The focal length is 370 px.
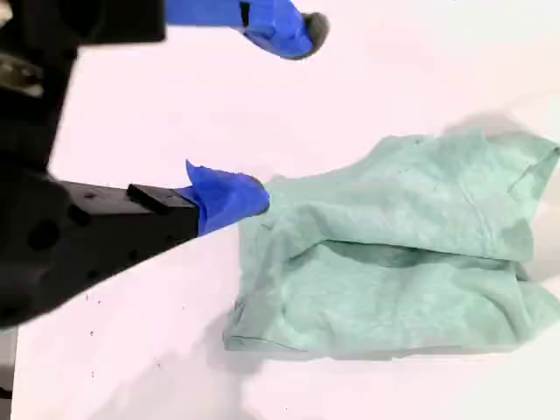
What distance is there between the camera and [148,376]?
0.210 metres

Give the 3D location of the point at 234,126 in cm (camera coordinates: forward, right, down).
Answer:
(27.9, -4.8, -6.2)

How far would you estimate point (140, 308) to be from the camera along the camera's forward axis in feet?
0.759

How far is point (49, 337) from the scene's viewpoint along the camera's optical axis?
0.821 ft

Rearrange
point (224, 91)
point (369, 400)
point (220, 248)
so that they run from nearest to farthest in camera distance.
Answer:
1. point (369, 400)
2. point (220, 248)
3. point (224, 91)

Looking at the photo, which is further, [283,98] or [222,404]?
[283,98]

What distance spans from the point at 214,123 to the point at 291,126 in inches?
2.72

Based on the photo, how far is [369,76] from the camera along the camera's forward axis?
24.8 cm

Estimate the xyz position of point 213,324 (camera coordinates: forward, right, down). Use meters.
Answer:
(0.207, -0.047, 0.073)

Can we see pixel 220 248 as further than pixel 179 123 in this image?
No

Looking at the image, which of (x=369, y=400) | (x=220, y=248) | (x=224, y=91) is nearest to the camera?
(x=369, y=400)

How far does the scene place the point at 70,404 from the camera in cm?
22.2

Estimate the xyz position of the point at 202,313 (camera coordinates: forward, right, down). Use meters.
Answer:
(0.213, -0.054, 0.069)

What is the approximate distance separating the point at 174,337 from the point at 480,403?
15.4 centimetres

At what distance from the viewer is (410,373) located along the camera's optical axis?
16.0 cm

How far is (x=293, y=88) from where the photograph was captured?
272 mm

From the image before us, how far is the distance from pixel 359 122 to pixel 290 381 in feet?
0.531

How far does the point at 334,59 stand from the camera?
0.885 ft

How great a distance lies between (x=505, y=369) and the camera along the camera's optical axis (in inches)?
5.89

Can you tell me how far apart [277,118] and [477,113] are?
0.126 meters

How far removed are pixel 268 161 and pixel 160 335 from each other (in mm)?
131

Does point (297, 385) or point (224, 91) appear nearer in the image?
point (297, 385)

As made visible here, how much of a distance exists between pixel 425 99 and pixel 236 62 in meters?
0.168
